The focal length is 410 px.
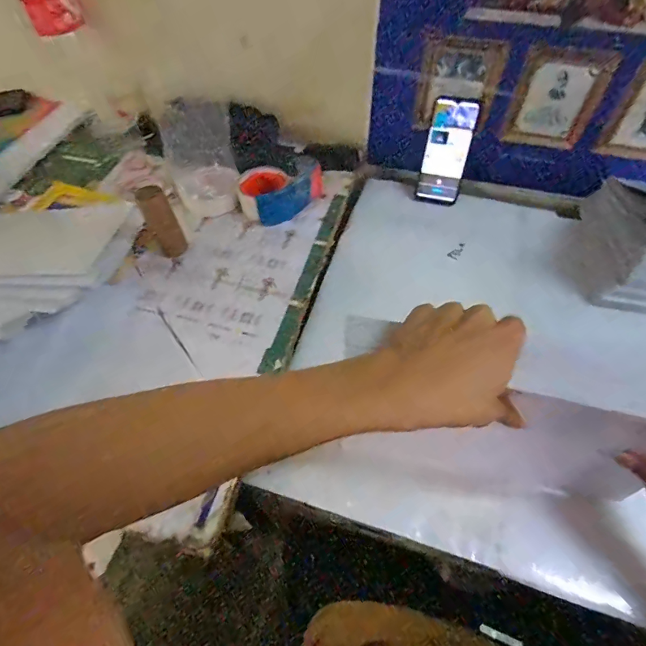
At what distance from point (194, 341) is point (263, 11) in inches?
20.97

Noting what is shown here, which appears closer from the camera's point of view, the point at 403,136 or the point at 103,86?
the point at 403,136

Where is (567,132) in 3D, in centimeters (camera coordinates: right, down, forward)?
(40.0, -31.1, 66.8)

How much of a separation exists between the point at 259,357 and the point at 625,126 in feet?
2.172

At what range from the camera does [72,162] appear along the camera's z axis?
78.0cm

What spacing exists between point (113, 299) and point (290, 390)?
420 millimetres

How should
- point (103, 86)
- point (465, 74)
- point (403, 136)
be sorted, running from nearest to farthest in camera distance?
point (465, 74) → point (403, 136) → point (103, 86)

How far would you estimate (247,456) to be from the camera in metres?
0.235

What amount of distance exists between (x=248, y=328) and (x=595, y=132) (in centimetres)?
63.7

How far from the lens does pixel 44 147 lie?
805 millimetres

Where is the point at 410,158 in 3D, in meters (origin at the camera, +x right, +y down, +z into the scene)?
(0.159, -0.298, 0.741)

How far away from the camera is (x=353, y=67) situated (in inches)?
26.53

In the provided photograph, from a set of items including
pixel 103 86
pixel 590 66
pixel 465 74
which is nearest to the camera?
pixel 590 66

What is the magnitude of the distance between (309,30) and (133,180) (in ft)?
1.301

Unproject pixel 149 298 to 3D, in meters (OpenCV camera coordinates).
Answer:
(-0.246, -0.034, 0.580)

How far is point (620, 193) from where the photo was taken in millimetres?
642

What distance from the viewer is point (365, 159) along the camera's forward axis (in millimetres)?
774

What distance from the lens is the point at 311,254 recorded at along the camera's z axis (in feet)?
2.058

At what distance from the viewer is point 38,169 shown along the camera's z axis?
0.772 metres

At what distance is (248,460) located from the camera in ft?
0.769

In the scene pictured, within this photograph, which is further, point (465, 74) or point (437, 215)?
point (437, 215)

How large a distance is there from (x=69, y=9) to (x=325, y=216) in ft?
1.774

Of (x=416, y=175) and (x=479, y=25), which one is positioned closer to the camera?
(x=479, y=25)
